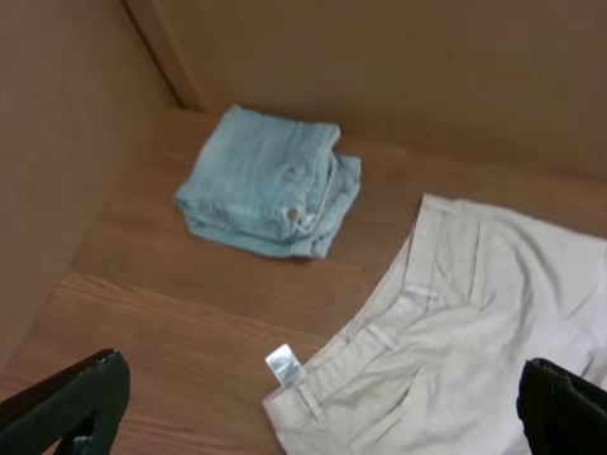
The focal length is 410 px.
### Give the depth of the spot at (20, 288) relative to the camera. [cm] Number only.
62.1

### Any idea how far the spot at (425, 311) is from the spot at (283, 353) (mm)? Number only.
212

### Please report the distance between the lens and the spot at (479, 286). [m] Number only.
0.592

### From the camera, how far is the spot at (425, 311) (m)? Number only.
0.586

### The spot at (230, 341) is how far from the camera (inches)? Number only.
23.6

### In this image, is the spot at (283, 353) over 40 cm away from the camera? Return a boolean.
true

